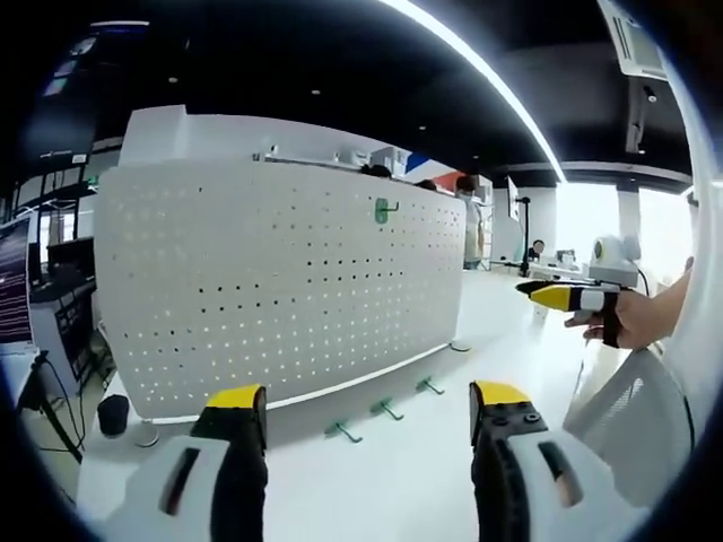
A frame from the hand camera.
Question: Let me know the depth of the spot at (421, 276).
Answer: 47.8 centimetres

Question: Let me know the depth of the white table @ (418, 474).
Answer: 20.8 centimetres

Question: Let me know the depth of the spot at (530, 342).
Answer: 55.2 centimetres

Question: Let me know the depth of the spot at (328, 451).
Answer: 25.0 centimetres

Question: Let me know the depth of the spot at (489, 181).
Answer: 464.6 centimetres

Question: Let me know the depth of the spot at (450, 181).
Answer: 437.4 centimetres

